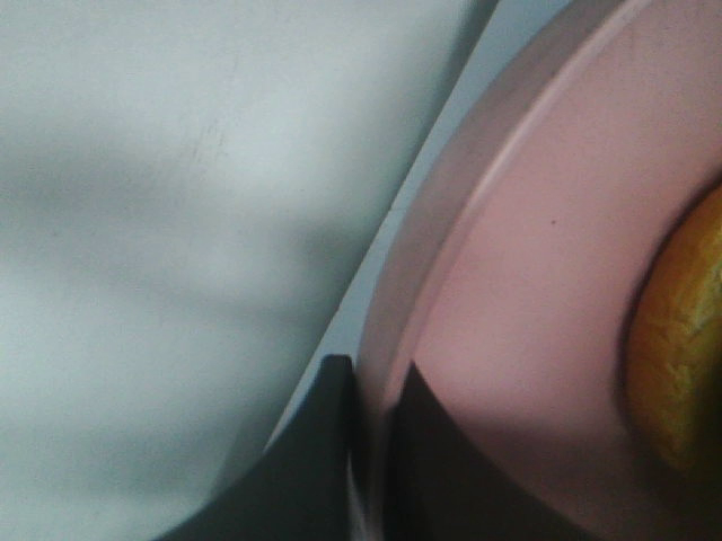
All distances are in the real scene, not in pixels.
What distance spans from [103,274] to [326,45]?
0.294 feet

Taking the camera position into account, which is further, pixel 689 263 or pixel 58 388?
pixel 58 388

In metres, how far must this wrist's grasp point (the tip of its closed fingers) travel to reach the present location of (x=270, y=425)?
0.094

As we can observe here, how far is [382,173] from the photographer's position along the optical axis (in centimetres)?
18.8

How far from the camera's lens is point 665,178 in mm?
130

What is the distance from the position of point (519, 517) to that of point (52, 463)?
0.153 meters

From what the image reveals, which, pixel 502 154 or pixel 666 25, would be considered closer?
pixel 502 154

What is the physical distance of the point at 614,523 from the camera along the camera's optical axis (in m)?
0.158

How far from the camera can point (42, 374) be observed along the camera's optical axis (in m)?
0.157

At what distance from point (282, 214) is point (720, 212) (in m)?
0.116

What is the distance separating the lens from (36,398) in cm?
15.8

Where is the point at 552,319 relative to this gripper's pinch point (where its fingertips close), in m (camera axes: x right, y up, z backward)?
(0.045, 0.014, -0.014)

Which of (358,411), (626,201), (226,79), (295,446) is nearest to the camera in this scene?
(295,446)

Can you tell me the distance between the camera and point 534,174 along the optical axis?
0.115 meters

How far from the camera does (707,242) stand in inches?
5.24

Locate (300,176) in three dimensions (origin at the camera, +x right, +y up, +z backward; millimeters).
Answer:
(-19, 22, -174)

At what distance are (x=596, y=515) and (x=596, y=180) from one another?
9.4cm

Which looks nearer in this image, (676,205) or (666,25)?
(666,25)

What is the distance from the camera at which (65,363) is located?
0.159 meters

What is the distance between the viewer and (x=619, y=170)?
12.4 centimetres

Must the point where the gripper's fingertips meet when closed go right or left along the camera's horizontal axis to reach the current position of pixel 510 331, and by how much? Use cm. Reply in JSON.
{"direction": "right", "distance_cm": 3.4}

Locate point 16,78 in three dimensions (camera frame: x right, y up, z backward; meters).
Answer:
(-0.079, 0.039, -0.130)

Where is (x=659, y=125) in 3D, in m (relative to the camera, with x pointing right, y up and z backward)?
(0.064, 0.026, -0.122)

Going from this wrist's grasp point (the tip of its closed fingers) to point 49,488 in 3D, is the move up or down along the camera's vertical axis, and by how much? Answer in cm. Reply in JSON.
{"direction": "down", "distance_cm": 4.1}

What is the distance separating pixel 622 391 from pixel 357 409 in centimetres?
8.6

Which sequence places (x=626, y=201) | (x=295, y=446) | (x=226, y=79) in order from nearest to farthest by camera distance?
(x=295, y=446) → (x=626, y=201) → (x=226, y=79)

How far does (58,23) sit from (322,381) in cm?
10.2
